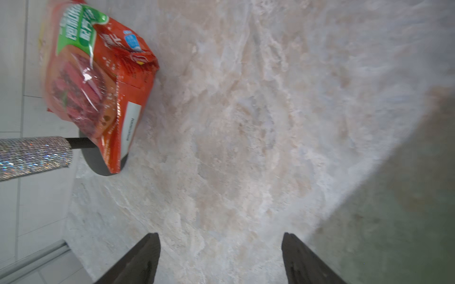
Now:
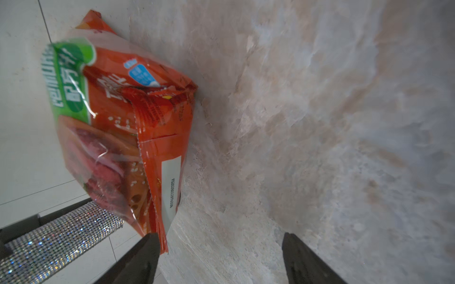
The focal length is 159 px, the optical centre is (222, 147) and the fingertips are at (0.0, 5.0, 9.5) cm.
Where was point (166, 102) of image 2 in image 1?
[138, 66]
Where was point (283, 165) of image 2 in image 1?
[205, 119]
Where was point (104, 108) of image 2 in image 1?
[101, 51]
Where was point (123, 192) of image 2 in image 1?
[98, 110]
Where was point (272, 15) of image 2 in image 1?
[205, 39]
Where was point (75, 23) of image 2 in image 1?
out of view
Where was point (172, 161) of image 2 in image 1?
[135, 105]
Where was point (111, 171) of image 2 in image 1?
[93, 93]
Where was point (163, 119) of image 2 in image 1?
[135, 74]
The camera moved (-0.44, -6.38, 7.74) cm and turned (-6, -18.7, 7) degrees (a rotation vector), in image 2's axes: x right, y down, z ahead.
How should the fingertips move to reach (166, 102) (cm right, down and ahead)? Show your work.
Same point in image 1: (138, 66)
Lens distortion: small, but non-square pixels can throw off triangulation
Depth by eye: about 9.9 cm
Right of the camera: about -3.5 cm
Down from the camera: about -2.6 cm
From the fingertips = (right, down, depth) - fingertips = (-3.5, -2.6, 9.9) - (0.0, 5.0, 9.5) = (-3.5, -7.6, 0.4) cm
Between the fingers? no
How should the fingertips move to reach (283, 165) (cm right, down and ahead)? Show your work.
Same point in image 1: (205, 119)
Lens distortion: small, but non-square pixels can throw off triangulation
Depth by eye: about 10.8 cm
Right of the camera = (x - centre x) * depth / focal length = (283 - 222) * 10.8 / 159 = 4.1 cm
Down from the camera = (y - centre y) * depth / focal length = (165 - 147) * 10.8 / 159 = 1.2 cm
From the fingertips = (right, down, depth) - fingertips = (4.1, 1.2, 10.8) - (0.0, 5.0, 9.5) = (4.1, -3.8, 1.3) cm
Between the fingers? no
